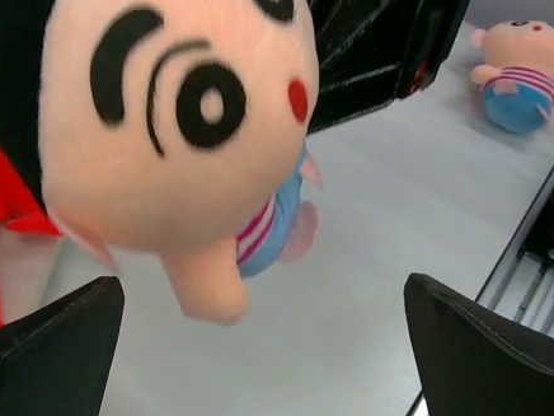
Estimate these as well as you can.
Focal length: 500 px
Work out how far point <339, 141> is from the camera's viewpoint. Reply in plain English.

The camera's distance to point <339, 141> comes out to 70.4 cm.

Say the depth of the doll at pixel <175, 84>. Reply in plain English.

The doll at pixel <175, 84> has a depth from the camera of 12.8 cm.

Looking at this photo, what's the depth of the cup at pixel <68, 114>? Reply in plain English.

No cup in view, so I can't say.

